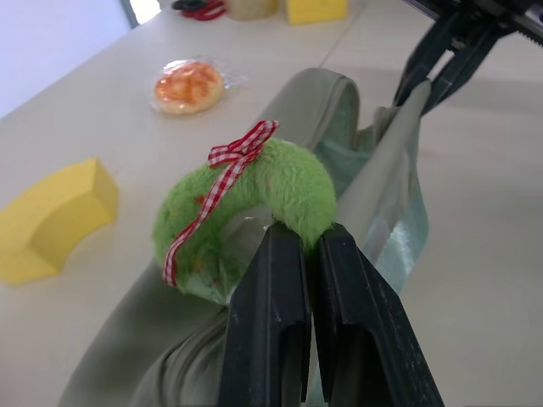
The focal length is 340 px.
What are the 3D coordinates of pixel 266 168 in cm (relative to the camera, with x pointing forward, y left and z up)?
(8.9, 0.1, 1.0)

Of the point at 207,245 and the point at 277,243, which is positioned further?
the point at 207,245

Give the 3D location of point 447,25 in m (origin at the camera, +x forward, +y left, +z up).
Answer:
(0.192, -0.102, 0.105)

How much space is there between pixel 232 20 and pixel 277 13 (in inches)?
3.35

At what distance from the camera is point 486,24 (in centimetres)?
18.8

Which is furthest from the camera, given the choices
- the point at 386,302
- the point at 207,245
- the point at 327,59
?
the point at 327,59

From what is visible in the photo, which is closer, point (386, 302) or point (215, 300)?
point (386, 302)

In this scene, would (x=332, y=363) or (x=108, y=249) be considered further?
(x=108, y=249)

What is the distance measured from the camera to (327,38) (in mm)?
548

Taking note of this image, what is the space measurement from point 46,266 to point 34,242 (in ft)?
0.095

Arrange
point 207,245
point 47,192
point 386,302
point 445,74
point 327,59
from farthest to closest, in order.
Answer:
point 327,59 → point 47,192 → point 445,74 → point 207,245 → point 386,302

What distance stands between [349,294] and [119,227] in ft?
1.061

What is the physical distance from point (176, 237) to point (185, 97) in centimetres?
37.4

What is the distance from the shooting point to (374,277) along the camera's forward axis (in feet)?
0.226

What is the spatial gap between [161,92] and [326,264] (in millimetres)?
431

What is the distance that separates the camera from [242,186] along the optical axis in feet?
0.302

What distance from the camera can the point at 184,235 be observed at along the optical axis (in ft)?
0.310

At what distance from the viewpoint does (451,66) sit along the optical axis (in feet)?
0.638

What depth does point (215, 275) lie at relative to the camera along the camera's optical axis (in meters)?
0.107

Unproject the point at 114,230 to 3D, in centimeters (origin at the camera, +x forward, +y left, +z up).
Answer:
(33.7, 15.8, -2.5)

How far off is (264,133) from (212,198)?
22 millimetres

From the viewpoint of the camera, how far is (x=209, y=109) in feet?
1.479

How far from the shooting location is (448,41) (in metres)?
0.192
